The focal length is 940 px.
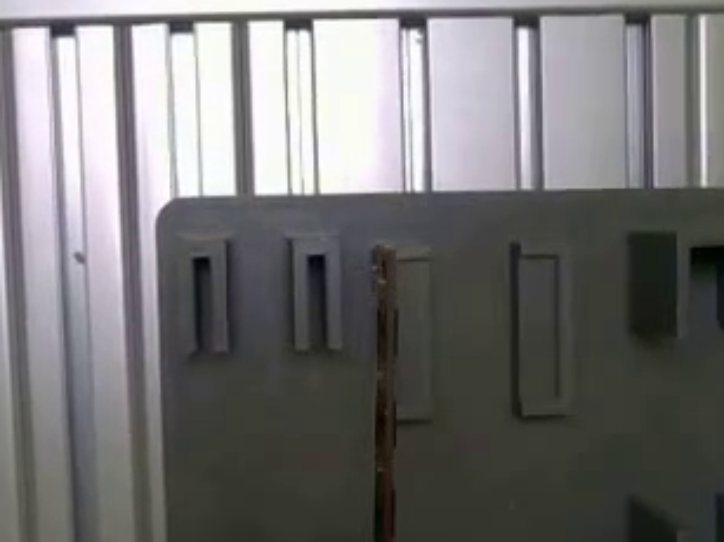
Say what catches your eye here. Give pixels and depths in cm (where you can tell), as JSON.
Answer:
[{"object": "grey fixture tray", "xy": [491, 498], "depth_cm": 32.2}, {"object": "ram stick", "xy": [383, 401]}]

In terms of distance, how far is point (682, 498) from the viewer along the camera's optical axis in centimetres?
33.1

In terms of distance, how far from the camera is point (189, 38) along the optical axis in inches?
12.41

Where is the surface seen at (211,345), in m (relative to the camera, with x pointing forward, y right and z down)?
(0.305, -0.050, 0.025)

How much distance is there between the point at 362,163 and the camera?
32.1 cm

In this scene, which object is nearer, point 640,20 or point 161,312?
point 161,312

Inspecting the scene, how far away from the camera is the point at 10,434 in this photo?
1.016ft

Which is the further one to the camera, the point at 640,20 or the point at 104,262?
the point at 640,20

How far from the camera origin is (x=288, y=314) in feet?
1.02

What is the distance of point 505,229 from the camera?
0.32 metres

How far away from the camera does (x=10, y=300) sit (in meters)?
0.31

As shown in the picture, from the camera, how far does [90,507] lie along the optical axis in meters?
0.32

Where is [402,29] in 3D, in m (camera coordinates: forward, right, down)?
(0.325, 0.013, -0.083)

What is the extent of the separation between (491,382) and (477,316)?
0.02 metres

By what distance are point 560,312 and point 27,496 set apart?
19.1 centimetres

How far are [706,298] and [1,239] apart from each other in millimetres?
242

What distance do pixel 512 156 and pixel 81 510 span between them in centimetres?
19.2

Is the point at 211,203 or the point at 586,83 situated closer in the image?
the point at 211,203
